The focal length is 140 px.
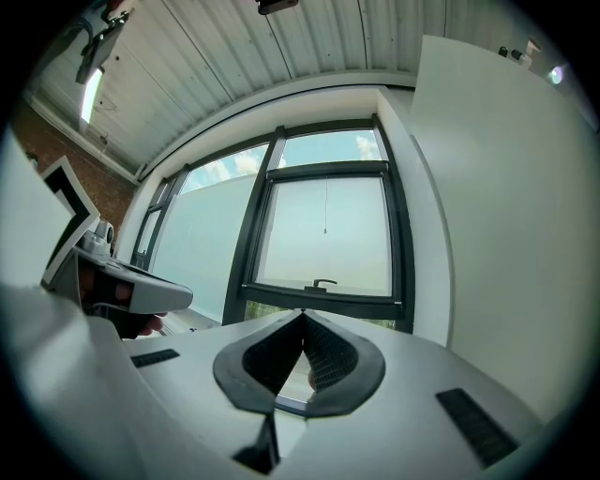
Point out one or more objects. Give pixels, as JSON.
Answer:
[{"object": "cord", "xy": [325, 211]}]

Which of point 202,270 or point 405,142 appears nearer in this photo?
point 405,142

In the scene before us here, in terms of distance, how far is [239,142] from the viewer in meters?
1.430

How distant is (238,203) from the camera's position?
3.613 feet

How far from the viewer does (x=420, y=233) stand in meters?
0.509

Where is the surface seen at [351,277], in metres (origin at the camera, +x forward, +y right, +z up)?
(0.719, 0.255, -0.205)

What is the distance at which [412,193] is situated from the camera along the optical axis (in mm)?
576

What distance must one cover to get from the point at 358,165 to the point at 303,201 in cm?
44.0

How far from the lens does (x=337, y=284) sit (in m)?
0.724

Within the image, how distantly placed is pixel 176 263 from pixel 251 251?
1.031 metres

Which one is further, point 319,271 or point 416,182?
point 319,271

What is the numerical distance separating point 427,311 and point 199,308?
140.0 centimetres

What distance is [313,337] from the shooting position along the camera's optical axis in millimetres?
92

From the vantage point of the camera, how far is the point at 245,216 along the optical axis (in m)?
0.896

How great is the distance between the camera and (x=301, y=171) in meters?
0.918

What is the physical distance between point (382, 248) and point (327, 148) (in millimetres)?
957

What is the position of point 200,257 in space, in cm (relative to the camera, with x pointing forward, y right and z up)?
(105.2, -88.4, -15.2)

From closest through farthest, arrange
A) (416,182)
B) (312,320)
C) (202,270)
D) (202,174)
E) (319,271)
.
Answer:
(312,320) → (416,182) → (319,271) → (202,270) → (202,174)
